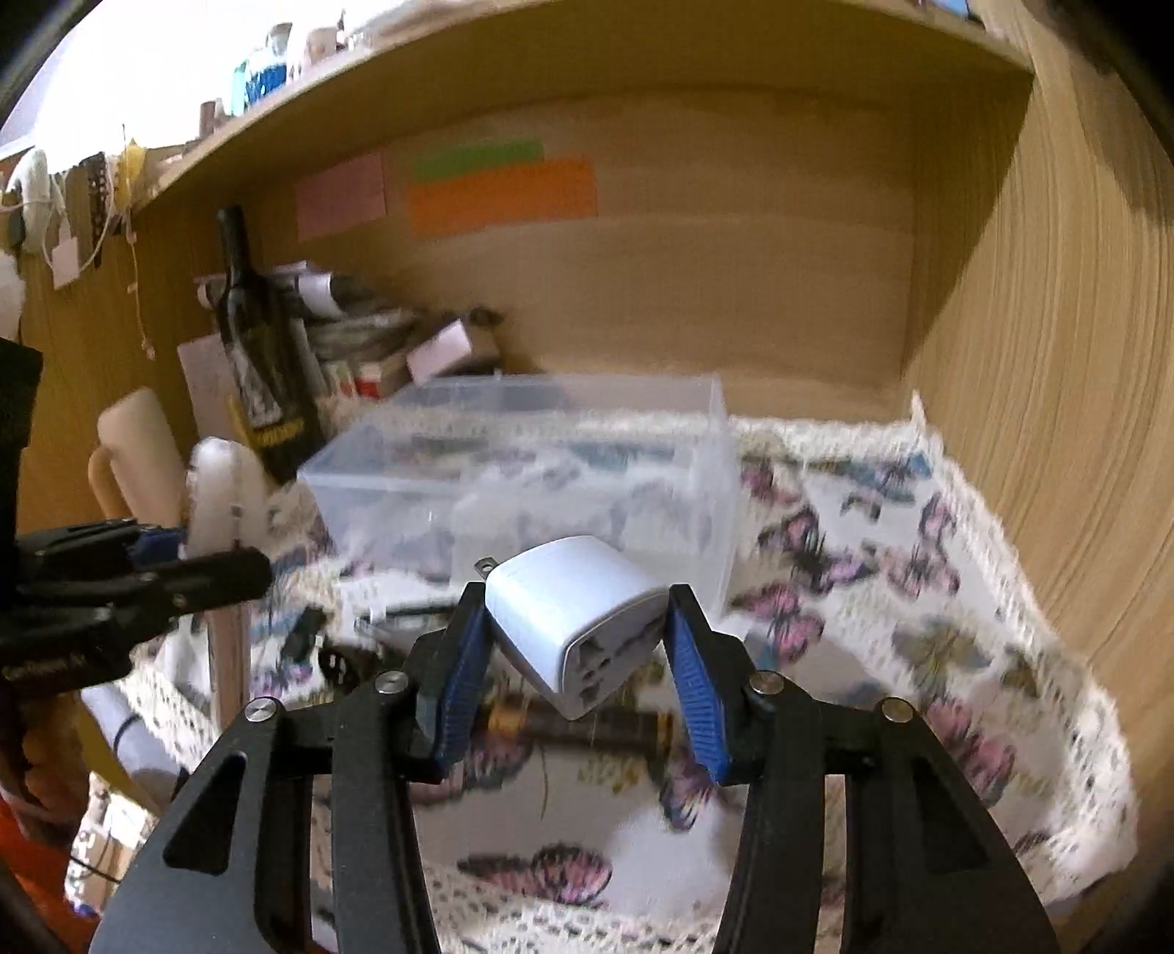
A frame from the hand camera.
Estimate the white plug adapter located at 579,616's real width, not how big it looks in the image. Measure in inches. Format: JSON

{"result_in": 1.7}

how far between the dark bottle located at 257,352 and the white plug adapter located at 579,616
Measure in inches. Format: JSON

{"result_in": 15.8}

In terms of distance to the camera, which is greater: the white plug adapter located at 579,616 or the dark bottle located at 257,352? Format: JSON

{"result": "dark bottle"}

